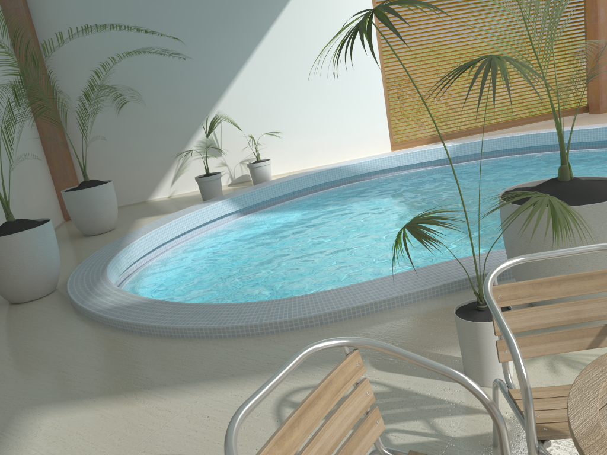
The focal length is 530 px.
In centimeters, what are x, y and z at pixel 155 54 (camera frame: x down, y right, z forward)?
(-279, -240, 849)

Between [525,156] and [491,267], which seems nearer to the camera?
[491,267]

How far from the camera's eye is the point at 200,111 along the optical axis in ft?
28.9

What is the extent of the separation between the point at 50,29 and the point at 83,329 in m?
6.21

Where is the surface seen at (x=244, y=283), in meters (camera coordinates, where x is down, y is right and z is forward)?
(0.53, -0.55, 4.95)

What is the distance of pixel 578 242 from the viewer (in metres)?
2.54

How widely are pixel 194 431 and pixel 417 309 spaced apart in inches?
58.9

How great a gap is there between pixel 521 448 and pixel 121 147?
8.06 m

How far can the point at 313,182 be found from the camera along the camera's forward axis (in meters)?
8.45

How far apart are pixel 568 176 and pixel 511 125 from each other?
26.1ft

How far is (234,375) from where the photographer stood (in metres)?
2.81

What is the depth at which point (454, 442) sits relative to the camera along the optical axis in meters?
2.02

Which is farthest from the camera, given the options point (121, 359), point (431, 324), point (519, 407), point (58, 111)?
point (58, 111)

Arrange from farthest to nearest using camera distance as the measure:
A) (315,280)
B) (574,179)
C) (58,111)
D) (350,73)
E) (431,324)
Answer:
(350,73) → (58,111) → (315,280) → (431,324) → (574,179)

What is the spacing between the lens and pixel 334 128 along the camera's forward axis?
9282 mm

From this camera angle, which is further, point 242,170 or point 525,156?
point 242,170

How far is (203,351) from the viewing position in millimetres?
3140

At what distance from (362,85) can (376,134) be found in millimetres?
896

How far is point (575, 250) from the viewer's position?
176 cm

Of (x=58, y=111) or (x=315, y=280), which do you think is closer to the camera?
(x=315, y=280)

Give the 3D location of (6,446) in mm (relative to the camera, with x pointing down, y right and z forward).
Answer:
(1052, -1425, 2525)

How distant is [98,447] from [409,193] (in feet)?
18.8

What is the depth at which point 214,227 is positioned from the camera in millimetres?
7380
